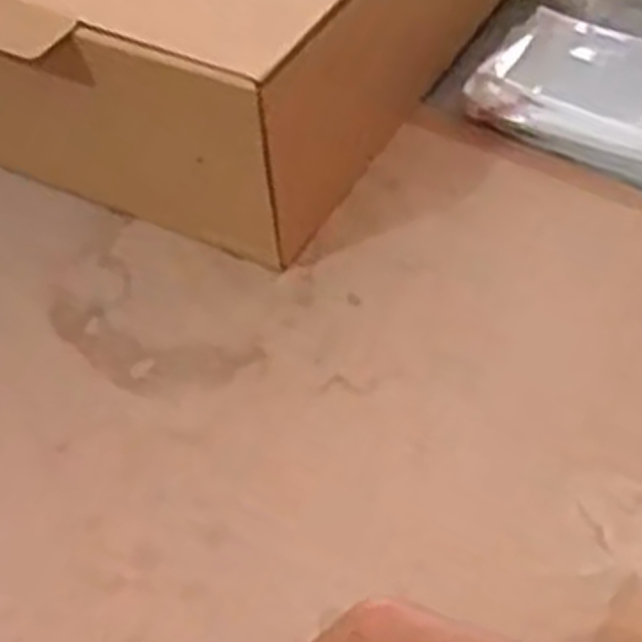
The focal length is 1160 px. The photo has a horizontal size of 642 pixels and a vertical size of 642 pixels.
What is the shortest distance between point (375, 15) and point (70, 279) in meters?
0.180

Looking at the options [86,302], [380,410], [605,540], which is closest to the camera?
[605,540]

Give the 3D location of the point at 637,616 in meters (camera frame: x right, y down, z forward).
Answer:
(0.111, 0.104, 0.399)

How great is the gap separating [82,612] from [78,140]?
0.242 m

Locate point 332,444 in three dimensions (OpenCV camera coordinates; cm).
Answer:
(0.5, 4.9, 45.7)

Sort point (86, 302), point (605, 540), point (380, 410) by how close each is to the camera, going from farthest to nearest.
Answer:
point (86, 302) > point (380, 410) > point (605, 540)

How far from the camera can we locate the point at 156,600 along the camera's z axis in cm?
41.7

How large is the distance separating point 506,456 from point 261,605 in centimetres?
11.2

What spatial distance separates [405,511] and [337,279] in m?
0.124

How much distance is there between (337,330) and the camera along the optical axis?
19.62 inches

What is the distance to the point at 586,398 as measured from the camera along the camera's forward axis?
46.6 centimetres

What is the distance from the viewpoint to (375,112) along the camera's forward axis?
0.561m

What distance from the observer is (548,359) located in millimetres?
482

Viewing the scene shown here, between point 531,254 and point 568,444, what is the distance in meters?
0.109

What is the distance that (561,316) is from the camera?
49.8 centimetres

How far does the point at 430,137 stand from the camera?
585 mm

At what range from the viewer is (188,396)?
480 millimetres

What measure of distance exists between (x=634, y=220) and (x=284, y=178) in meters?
0.171

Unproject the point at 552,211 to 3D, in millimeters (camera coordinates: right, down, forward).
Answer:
(110, -52, 546)

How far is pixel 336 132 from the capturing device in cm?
52.6

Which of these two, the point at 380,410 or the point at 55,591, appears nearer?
the point at 55,591

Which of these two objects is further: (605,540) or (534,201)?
(534,201)

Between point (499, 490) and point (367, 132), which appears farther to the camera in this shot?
point (367, 132)
